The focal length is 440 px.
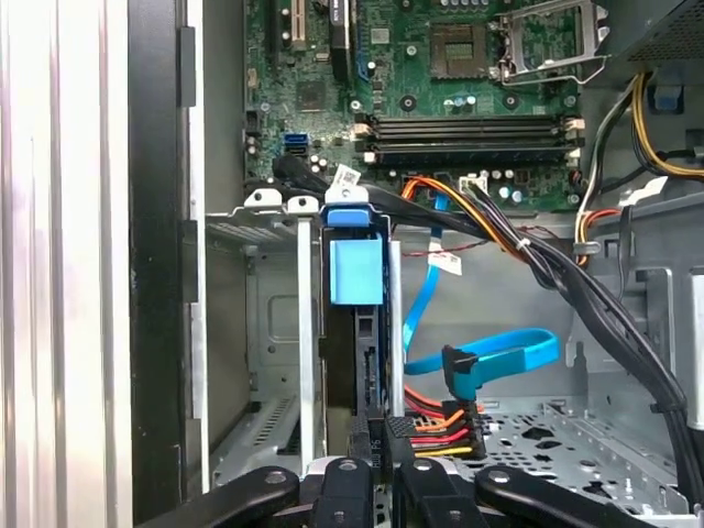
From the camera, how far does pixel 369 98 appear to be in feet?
1.048

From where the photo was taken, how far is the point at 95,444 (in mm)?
339

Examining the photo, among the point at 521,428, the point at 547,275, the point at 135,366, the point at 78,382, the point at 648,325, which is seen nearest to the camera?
the point at 135,366

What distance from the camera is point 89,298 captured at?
341 millimetres

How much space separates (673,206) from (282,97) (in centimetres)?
25.4

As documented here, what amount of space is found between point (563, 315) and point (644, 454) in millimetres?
114

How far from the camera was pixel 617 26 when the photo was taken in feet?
0.915

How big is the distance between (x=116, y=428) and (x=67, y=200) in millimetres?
184

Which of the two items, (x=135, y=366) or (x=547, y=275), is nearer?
(x=135, y=366)

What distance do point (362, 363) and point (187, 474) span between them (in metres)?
0.079

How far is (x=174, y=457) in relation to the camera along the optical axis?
161mm

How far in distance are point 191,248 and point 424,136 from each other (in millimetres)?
200

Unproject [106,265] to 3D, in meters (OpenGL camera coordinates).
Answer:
(-0.191, 0.003, -0.341)

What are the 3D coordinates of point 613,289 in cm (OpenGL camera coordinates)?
(15.5, -1.2, -25.5)

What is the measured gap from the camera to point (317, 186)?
25.6 centimetres

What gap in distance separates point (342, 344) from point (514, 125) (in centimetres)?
21.9

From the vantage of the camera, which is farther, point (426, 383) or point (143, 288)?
point (426, 383)

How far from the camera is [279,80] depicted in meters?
0.320

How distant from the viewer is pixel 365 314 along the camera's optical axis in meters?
0.181

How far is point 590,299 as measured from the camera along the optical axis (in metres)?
0.222

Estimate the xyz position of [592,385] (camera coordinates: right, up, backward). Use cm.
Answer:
(17.5, -8.4, -31.1)

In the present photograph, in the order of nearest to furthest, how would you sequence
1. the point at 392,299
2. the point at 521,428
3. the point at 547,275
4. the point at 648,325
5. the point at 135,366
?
1. the point at 135,366
2. the point at 392,299
3. the point at 547,275
4. the point at 521,428
5. the point at 648,325
